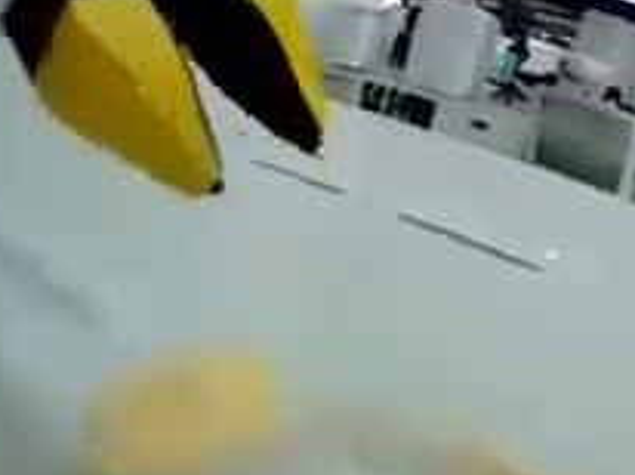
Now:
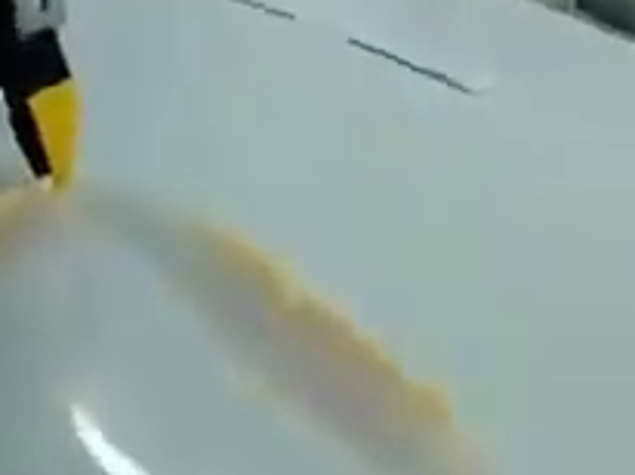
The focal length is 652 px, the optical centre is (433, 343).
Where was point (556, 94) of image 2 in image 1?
[600, 260]
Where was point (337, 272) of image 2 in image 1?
out of view
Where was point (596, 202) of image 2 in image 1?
out of view
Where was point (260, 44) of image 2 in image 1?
[326, 217]
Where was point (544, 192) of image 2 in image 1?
out of view
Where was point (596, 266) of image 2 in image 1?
out of view
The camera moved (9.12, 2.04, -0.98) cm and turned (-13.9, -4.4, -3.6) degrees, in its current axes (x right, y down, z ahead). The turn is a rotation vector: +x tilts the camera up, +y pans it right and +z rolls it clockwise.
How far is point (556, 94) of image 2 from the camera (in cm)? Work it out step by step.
In image 1: (600, 260)
Lens distortion: too large to triangulate
Estimated depth ~ 51.7 cm
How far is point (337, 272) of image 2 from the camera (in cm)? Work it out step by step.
In image 1: out of view, so can't triangulate
Estimated depth ~ 23.2 cm
